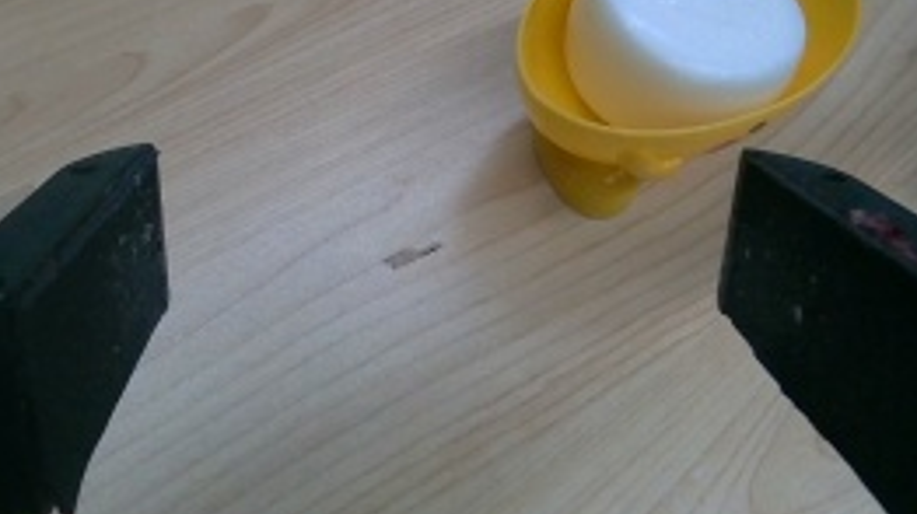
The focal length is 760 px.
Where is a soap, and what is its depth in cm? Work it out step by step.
Pixel: (687, 29)
Endpoints: (568, 31), (803, 31)
Size in the image = 803 - 568 = 235 px
True size ≈ 6.5 cm
Depth = focal length × true size / size in the image = 760 × 6.5 / 235 = 21.0 cm
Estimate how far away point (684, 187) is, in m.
0.258
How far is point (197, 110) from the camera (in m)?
0.258
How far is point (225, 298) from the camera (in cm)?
22.2
